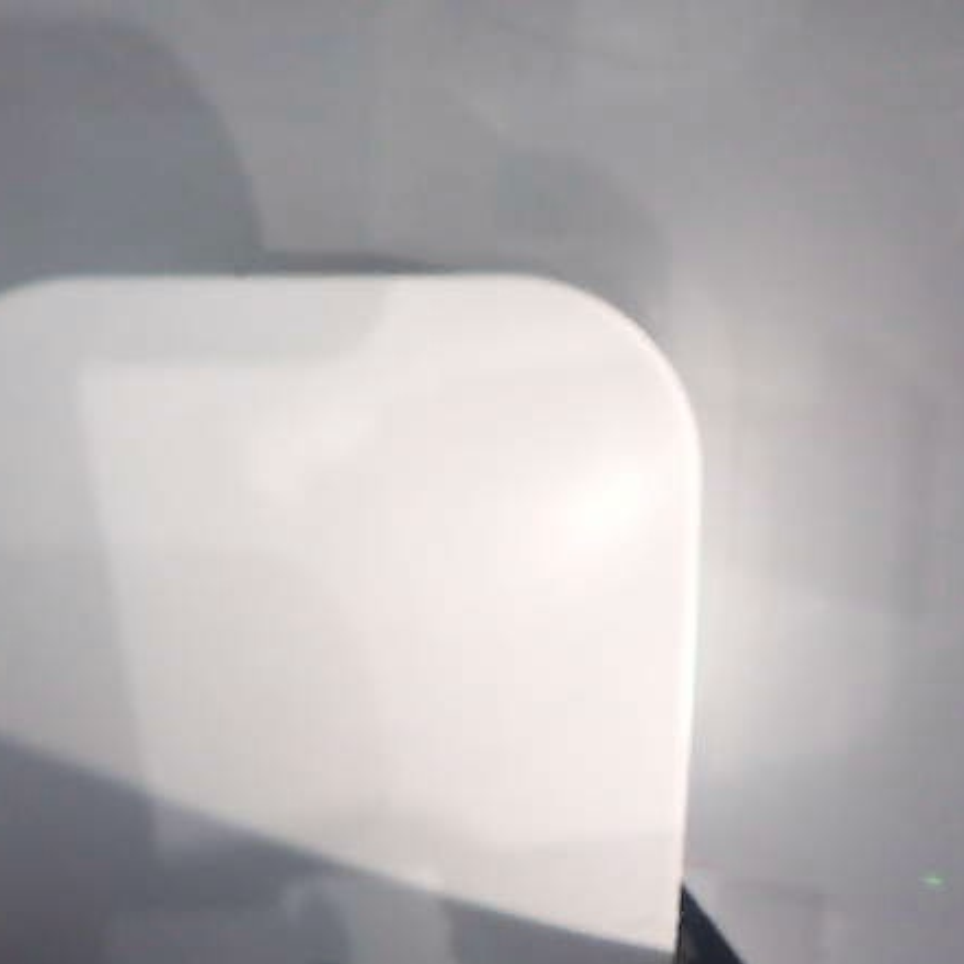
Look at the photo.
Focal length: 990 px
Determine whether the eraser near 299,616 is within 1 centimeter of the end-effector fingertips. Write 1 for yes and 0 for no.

0

